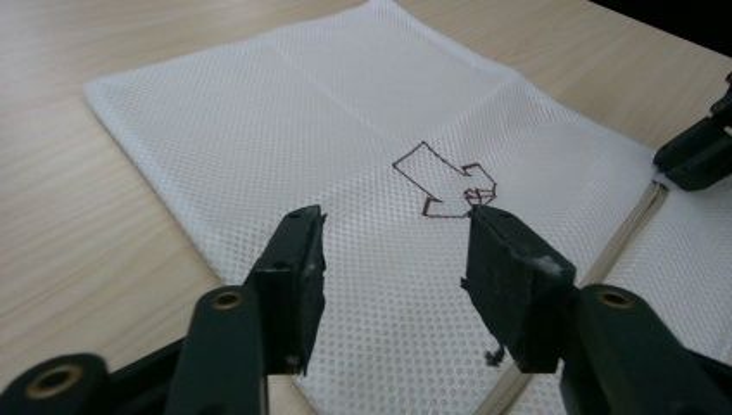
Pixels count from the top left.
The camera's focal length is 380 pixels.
Let me know the depth of the surface at (340, 203). Answer in cm. -> 22.4 cm.
At what distance from the camera does the surface at (496, 395) appear? Answer in cm. -> 16.5 cm.
depth from camera for the surface at (593, 182)
Answer in cm. -> 26.1 cm.
Roughly how much farther back than the surface at (69, 184) is the surface at (656, 47)? Answer in cm. -> 22.8 cm.
Report the depth difference of the surface at (194, 63) with respect to the surface at (363, 331). Answer in cm. -> 12.0 cm.
I'm wondering how far the surface at (194, 63) is from the surface at (340, 203). Answer in cm. -> 18.1 cm.
